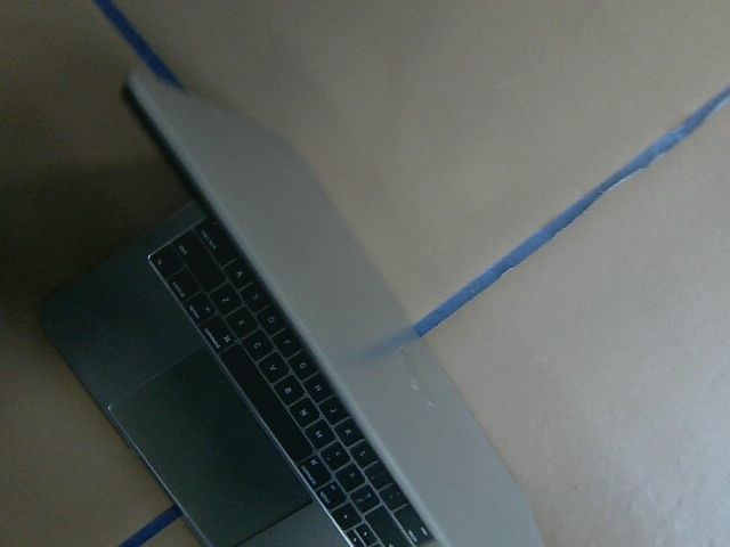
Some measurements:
Question: How far is the point at (83,147) from where the picture was taken?
Answer: 35.5 cm

Question: What is the depth value of the point at (317,130)?
Answer: 34.7 cm

Question: Checking: how far is the point at (599,74) from my camera right now?
Answer: 33.4 cm

Question: In the actual world, the point at (587,513) is how far from the point at (317,130)?
Answer: 32.6 cm

Question: So how far away from us is the point at (629,113) in this picture?
Answer: 33.7 cm

